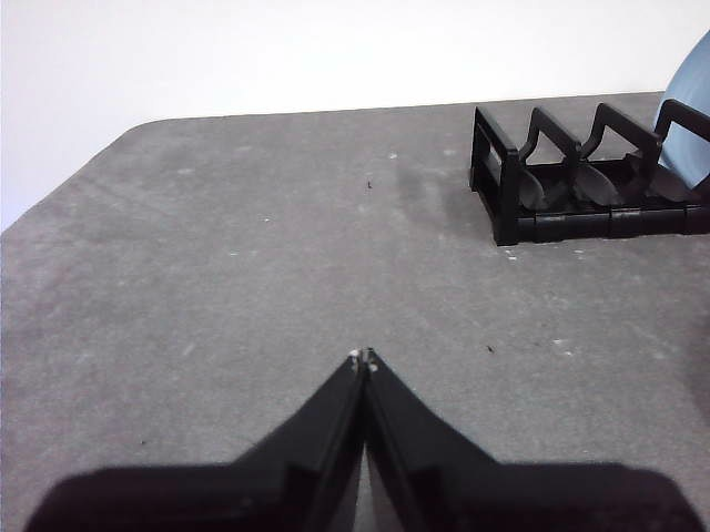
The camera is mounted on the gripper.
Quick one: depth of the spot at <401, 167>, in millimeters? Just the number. 552
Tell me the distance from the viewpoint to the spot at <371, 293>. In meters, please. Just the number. 0.359
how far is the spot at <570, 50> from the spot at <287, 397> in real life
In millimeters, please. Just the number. 682
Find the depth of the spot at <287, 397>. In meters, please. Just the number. 0.281
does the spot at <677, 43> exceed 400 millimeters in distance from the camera yes
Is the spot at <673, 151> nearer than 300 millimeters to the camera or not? no
